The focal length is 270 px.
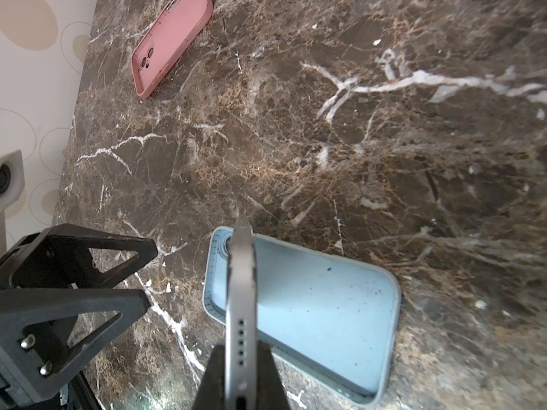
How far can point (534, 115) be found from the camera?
143 millimetres

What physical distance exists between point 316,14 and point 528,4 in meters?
0.122

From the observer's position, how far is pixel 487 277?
14.5cm

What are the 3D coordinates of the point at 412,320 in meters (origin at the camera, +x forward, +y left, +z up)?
(0.159, -0.075, -0.059)

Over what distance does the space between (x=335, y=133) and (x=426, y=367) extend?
138 mm

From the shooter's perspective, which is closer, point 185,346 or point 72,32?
point 185,346

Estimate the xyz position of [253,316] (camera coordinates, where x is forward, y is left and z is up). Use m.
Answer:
(0.065, 0.005, -0.025)

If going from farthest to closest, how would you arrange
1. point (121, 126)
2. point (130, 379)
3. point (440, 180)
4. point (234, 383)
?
point (121, 126) > point (130, 379) > point (440, 180) > point (234, 383)

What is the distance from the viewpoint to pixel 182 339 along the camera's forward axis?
0.261 meters

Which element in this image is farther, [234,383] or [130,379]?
[130,379]

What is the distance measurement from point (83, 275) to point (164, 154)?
158 mm

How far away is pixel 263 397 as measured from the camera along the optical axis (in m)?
0.069

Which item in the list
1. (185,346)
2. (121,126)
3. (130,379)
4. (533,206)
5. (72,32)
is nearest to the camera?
(533,206)

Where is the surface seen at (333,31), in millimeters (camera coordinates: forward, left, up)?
(207, -43, 120)

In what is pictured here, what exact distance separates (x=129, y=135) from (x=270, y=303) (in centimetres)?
31.2

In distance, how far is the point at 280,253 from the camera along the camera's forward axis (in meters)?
0.209

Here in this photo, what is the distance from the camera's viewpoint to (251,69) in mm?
250

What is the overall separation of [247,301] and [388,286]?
0.413 feet

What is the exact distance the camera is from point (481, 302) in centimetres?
14.5

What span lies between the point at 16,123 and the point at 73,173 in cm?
16.4

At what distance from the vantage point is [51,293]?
0.472 feet

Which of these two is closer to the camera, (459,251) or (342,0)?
(459,251)

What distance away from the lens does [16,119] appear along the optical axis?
496 mm
